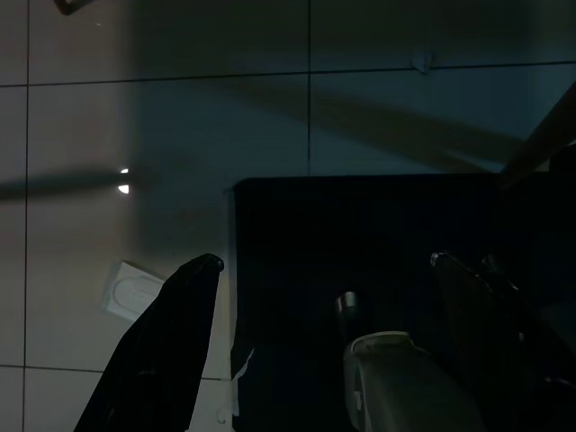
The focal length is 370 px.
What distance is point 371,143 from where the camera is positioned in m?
0.62

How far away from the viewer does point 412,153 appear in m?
0.62

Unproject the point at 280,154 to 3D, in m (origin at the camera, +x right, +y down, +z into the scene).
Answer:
(-0.021, -0.104, 0.639)

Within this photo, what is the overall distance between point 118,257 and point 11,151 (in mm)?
300

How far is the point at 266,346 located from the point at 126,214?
1.124ft

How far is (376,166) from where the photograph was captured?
623mm

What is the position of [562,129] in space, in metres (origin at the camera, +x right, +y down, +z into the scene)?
(0.271, -0.085, 0.367)

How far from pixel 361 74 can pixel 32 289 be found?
0.72 meters

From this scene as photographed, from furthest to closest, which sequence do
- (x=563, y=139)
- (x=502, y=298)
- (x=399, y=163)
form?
(x=399, y=163)
(x=563, y=139)
(x=502, y=298)

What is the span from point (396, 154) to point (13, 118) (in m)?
0.72

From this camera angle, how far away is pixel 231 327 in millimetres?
632

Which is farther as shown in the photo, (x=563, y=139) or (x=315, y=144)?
(x=315, y=144)

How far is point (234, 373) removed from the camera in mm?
629

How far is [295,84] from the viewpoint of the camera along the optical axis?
0.64m

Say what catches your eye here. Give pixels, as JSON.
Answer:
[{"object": "tiled floor", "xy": [72, 135]}]

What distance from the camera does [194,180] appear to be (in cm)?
65.0

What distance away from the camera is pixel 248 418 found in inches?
24.51

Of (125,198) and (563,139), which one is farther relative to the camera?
(125,198)
